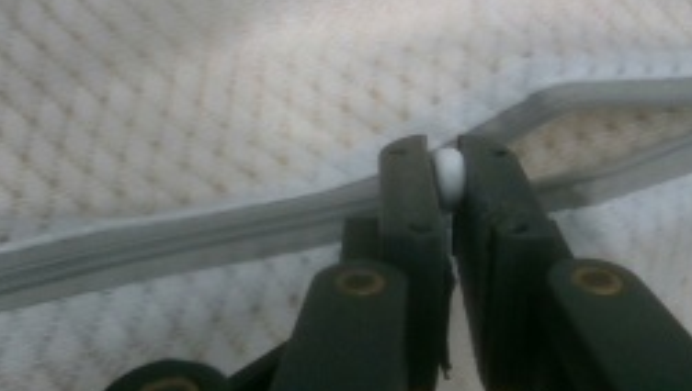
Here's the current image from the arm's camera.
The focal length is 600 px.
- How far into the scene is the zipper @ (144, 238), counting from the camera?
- 12.1cm.
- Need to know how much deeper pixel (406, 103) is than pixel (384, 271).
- 5.5cm.
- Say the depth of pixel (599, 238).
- 10.6cm.
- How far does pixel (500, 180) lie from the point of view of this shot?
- 8.4cm.
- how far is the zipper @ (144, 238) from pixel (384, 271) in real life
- 6.8cm.
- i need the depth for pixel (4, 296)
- 12.0cm.
